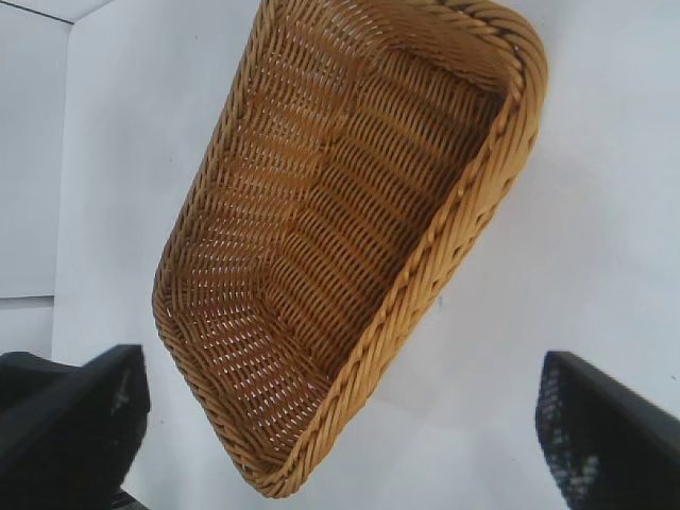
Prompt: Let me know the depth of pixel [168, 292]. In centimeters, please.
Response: Estimated at 37.6 centimeters.

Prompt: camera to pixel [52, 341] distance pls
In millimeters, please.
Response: About 700 millimeters from the camera.

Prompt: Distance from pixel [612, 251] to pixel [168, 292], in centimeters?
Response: Approximately 27.3 centimeters.

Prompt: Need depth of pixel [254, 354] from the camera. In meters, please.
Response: Looks like 0.372 meters.

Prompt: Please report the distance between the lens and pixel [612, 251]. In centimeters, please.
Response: That's 26.1 centimeters.

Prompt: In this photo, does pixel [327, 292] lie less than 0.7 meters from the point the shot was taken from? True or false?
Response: true

